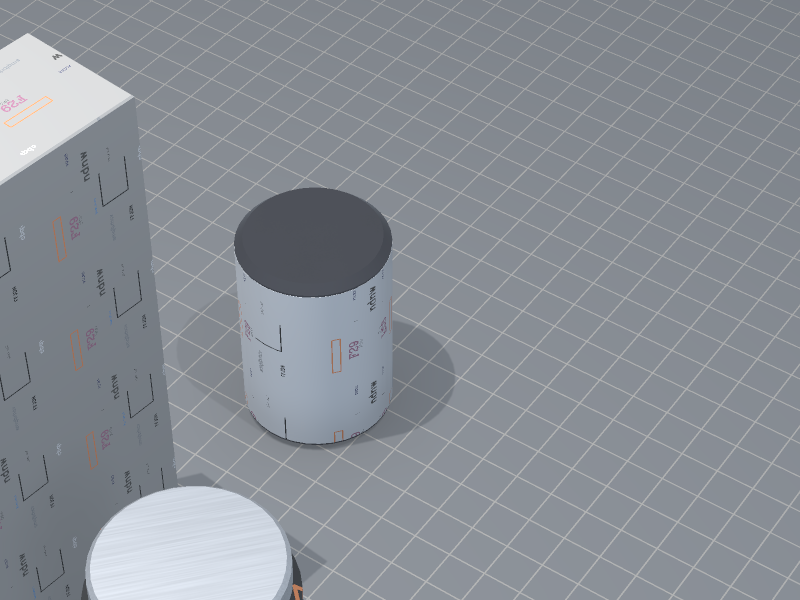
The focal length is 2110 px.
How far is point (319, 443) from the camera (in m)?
1.031
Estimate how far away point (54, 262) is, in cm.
80.0
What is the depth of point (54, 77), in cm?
79.7
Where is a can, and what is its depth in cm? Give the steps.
Position in the image: (315, 314)
Edge pixels: (313, 187), (313, 444)
Span in the image = 444 - 187 = 257 px
Real span ≈ 12.6 cm
Distance from the camera = focal length * real span / span in the image = 2110 * 12.6 / 257 = 103.4 cm
